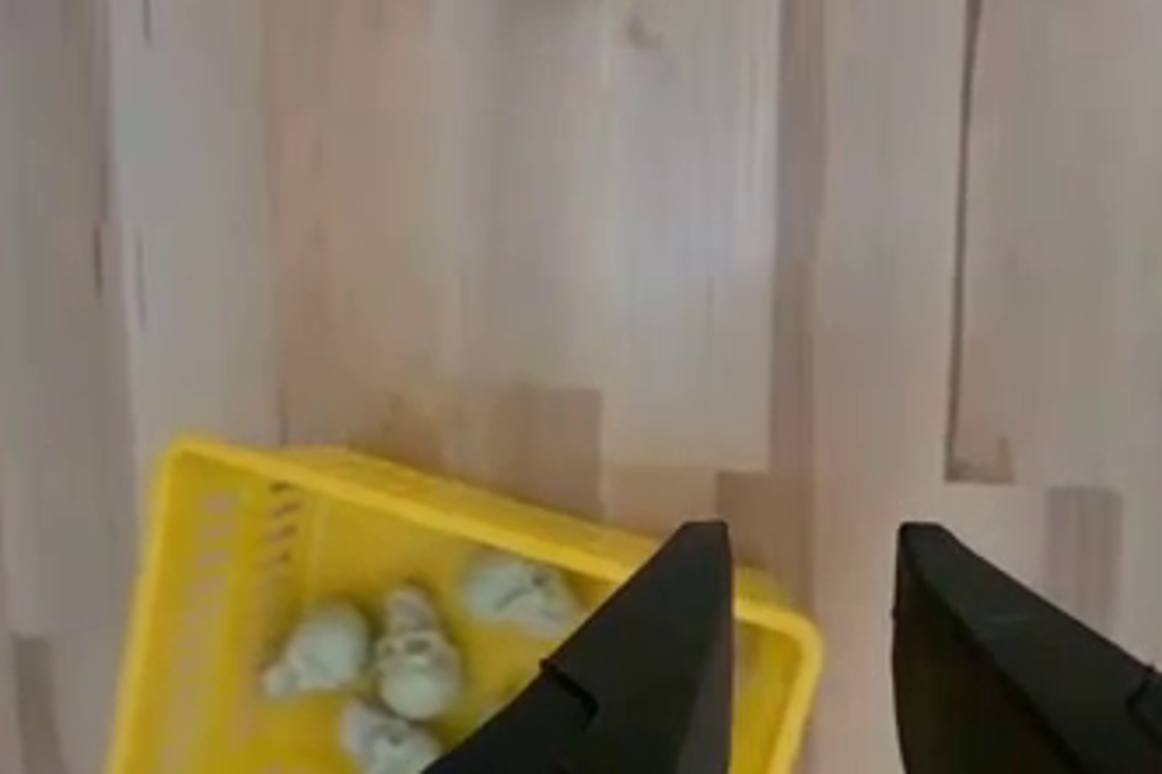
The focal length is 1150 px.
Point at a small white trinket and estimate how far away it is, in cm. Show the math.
Location: (330, 642)
Endpoints: (283, 653), (369, 640)
Size in the image = √((369 - 283)² + (653 - 640)²) = 87 px
Real size ≈ 2.2 cm
Distance = focal length × real size / size in the image = 1150 × 2.2 / 87 = 29.1 cm
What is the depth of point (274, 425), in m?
0.307
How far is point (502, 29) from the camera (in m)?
0.282
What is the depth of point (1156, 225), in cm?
26.6
